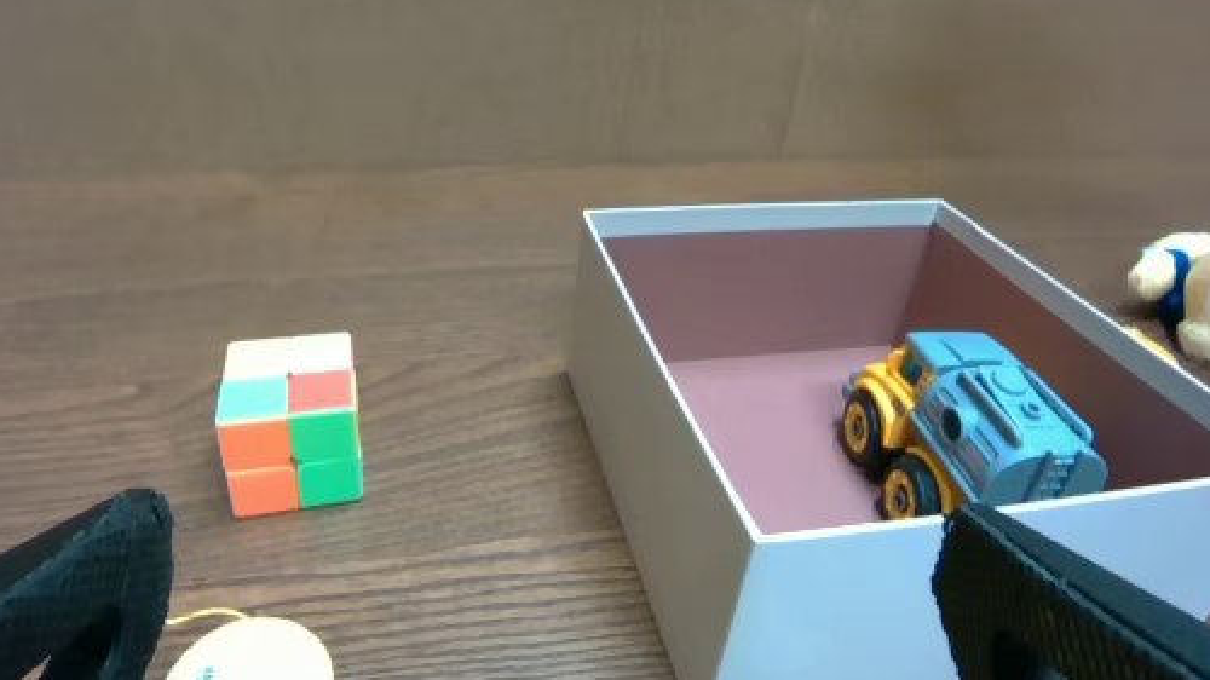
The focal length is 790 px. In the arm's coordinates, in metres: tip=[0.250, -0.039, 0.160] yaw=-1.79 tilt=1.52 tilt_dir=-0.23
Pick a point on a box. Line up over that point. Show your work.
Box: pixel (746, 298)
Where the gripper would land: below the picture
Offset right in the picture ≈ 0.108 m
Offset up in the picture ≈ 0.275 m
Picture right, in the arm's axes = (cos(yaw), sin(yaw)) = (cos(-1.79), sin(-1.79)) = (-0.217, -0.976)
Picture up, in the arm's axes = (-sin(yaw), cos(yaw)) = (0.976, -0.217)
Move = offset right × picture right + offset up × picture up = 0.108 × (-0.217, -0.976) + 0.275 × (0.976, -0.217) = (0.245, -0.165) m
New position = tip + move = (0.250, -0.039) + (0.245, -0.165) = (0.495, -0.204) m
Length of the move = √(0.245² + (-0.165)²) = 0.295 m
Lined up before the move (within 0.02 m)? 0.295 ≥ 0.02, so no
